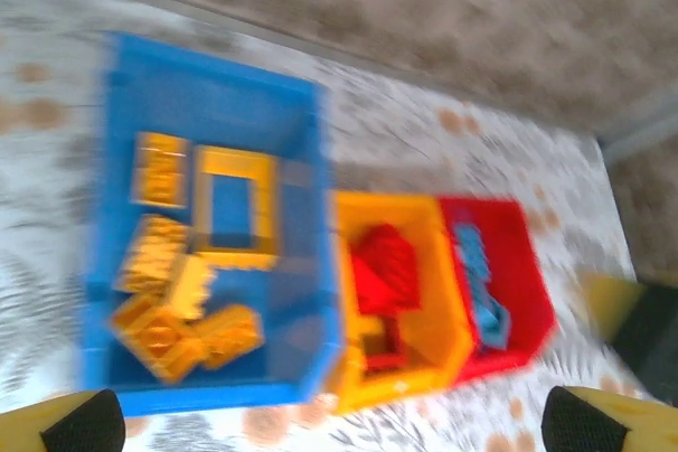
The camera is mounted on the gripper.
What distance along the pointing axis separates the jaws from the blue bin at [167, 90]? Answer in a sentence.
In the pointing direction, the distance still to close between the jaws and the blue bin at [167, 90] is 10.5 in.
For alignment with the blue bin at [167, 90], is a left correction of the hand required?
yes
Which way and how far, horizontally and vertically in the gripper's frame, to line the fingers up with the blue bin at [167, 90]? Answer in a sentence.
Aligning the claw with the blue bin at [167, 90] in the gripper frame takes 4.6 in left and 1.5 in up.
